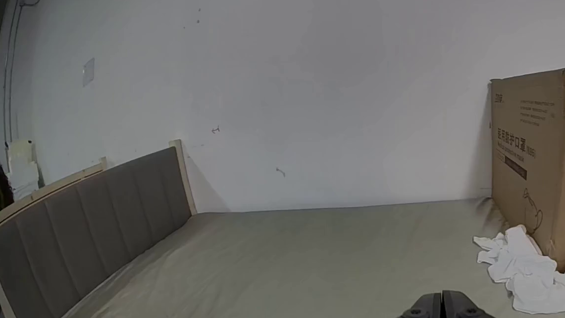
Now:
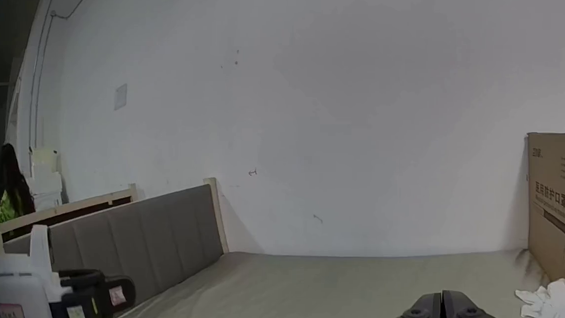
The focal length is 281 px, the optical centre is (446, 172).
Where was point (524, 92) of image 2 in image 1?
[488, 39]
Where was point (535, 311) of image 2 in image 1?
[491, 257]
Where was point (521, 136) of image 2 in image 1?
[484, 83]
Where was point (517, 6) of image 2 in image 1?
out of view
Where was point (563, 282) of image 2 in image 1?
[521, 228]
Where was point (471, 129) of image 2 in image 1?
[432, 75]
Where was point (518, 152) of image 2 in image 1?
[481, 98]
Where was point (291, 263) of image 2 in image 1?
[256, 219]
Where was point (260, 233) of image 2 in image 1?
[226, 191]
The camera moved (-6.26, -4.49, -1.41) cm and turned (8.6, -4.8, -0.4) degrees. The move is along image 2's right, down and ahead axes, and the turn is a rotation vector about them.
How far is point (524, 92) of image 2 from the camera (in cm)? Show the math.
Match in image 1: (488, 39)
Lens distortion: too large to triangulate
Estimated depth ≈ 111.4 cm
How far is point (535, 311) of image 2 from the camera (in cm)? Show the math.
Match in image 1: (491, 257)
Lens distortion: too large to triangulate
Estimated depth ≈ 68.6 cm
